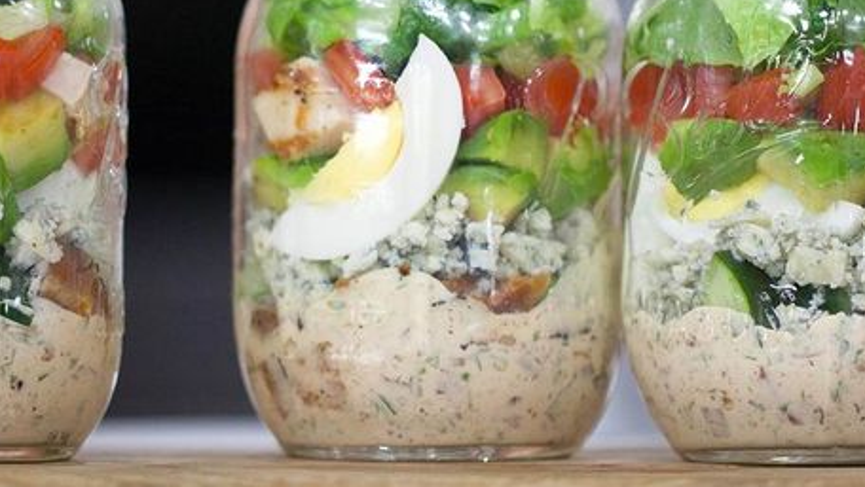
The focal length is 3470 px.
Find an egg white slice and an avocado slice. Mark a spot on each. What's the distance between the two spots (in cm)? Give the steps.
Egg white slice: pixel (401, 179), depth ≈ 68.1 cm
Avocado slice: pixel (824, 165), depth ≈ 66.1 cm
Gap in the image plane ≈ 8.0 cm
Depth gap = 68.1 - 66.1 = 2.0 cm
Distance = sqrt(gap in the image plane^2 + depth gap^2) = sqrt(8.0^2 + 2.0^2) = 8.2 cm
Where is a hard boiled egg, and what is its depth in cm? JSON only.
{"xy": [721, 209], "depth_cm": 67.0}
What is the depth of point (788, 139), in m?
0.66
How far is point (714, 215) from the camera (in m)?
0.67
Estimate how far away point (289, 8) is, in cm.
70.3
